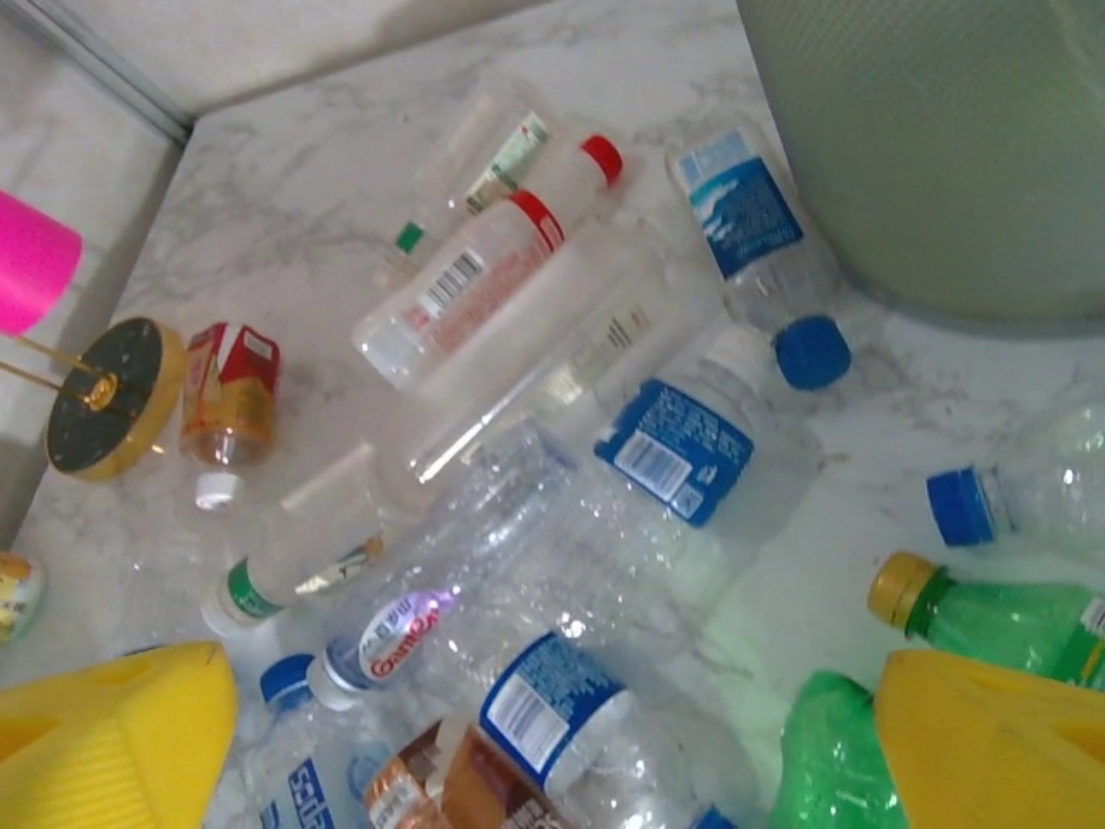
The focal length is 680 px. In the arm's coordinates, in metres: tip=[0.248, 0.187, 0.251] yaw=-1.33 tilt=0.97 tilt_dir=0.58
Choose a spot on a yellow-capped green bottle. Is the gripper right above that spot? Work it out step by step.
Yellow-capped green bottle: pixel (1038, 629)
Going straight down, the gripper lands at: (792, 730)
Offset right in the image ≈ 0.084 m
Offset up in the image ≈ 0.028 m
Image right, in the arm's axes = (cos(yaw), sin(yaw)) = (cos(-1.33), sin(-1.33)) = (0.238, -0.971)
Image up, in the arm's axes = (-sin(yaw), cos(yaw)) = (0.971, 0.238)
Move = offset right * image right + offset up * image up = 0.084 * (0.238, -0.971) + 0.028 * (0.971, 0.238) = (0.047, -0.075) m
Goal = tip + move = (0.248, 0.187) + (0.047, -0.075) = (0.295, 0.112) m
Distance to move = sqrt(0.047^2 + (-0.075)^2) = 0.089 m
Lined up (within 0.02 m)? 0.089 >= 0.02, so no
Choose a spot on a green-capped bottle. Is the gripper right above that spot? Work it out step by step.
Green-capped bottle: pixel (838, 784)
Going straight down, the gripper lands at: (792, 730)
Offset right in the image ≈ 0.014 m
Offset up in the image ≈ -0.018 m
Image right, in the arm's axes = (cos(yaw), sin(yaw)) = (cos(-1.33), sin(-1.33)) = (0.238, -0.971)
Image up, in the arm's axes = (-sin(yaw), cos(yaw)) = (0.971, 0.238)
Move = offset right * image right + offset up * image up = 0.014 * (0.238, -0.971) + (-0.018) * (0.971, 0.238) = (-0.014, -0.018) m
Goal = tip + move = (0.248, 0.187) + (-0.014, -0.018) = (0.234, 0.169) m
Distance to move = sqrt((-0.014)^2 + (-0.018)^2) = 0.023 m
Lined up (within 0.02 m)? 0.023 >= 0.02, so no
